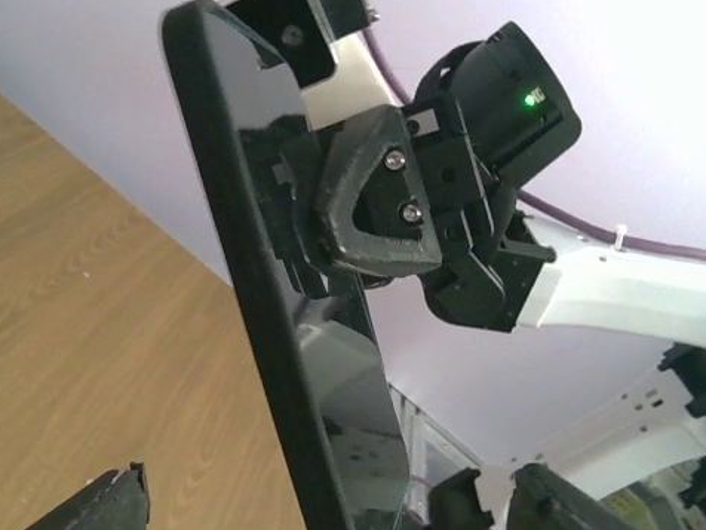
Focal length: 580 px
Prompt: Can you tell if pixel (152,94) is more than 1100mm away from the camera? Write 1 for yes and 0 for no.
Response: 0

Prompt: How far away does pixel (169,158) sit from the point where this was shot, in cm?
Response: 74.0cm.

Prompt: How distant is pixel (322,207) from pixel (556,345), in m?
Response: 0.708m.

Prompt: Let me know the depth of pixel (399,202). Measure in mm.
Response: 226mm.

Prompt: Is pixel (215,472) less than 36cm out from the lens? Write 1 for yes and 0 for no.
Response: 0

